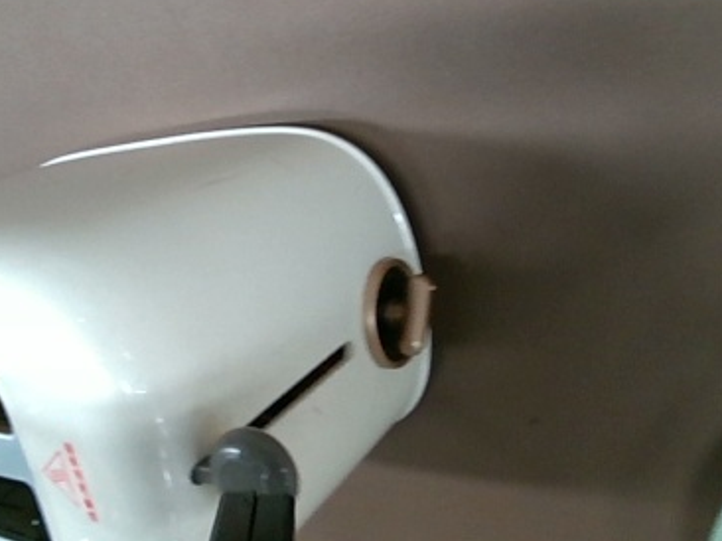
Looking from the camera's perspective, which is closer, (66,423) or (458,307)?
(66,423)

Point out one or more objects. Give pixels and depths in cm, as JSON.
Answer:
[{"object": "grey button", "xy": [245, 463], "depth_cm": 17.8}]

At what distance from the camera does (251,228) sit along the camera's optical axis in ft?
0.76

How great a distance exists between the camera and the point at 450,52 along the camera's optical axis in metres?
0.28

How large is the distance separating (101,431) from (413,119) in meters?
0.17

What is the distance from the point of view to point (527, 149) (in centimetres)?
27.7

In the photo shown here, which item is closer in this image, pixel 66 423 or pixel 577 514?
pixel 66 423

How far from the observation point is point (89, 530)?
0.20 meters

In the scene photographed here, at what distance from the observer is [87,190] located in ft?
0.82

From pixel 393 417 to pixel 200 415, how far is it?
0.12 metres

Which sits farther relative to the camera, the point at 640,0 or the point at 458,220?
the point at 458,220

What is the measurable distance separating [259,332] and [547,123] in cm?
13.0

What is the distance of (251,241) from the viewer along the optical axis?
0.744ft

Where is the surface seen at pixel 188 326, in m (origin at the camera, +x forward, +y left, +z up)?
(0.195, 0.045, -0.015)

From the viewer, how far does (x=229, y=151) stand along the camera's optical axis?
28.2 centimetres

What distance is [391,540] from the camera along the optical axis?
376mm

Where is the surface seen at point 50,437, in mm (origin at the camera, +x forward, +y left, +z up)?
(193, 81, -43)

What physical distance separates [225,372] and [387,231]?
0.10m
